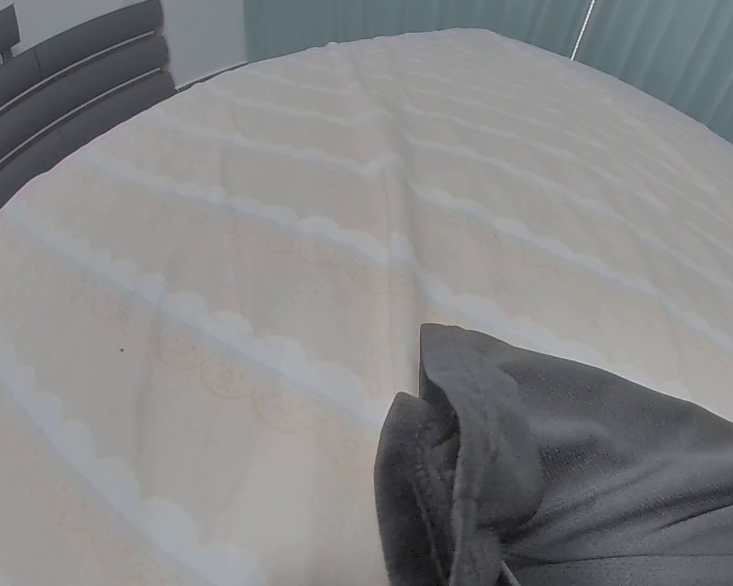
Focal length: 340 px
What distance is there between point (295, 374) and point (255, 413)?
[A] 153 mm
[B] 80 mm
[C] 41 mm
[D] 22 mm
[D] 22 mm
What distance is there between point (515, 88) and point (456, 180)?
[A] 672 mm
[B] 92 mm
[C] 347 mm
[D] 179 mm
[C] 347 mm
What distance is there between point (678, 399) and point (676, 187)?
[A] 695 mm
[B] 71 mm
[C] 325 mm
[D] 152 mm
[C] 325 mm
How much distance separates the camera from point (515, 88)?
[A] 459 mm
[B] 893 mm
[A] 459 mm
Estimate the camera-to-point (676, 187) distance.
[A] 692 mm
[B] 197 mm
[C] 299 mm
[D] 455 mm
[C] 299 mm
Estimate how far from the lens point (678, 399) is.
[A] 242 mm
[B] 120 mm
[B] 120 mm
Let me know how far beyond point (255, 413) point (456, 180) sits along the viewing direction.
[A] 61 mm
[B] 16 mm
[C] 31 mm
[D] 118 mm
[D] 118 mm
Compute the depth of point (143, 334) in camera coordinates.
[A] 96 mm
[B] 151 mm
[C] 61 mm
[B] 151 mm
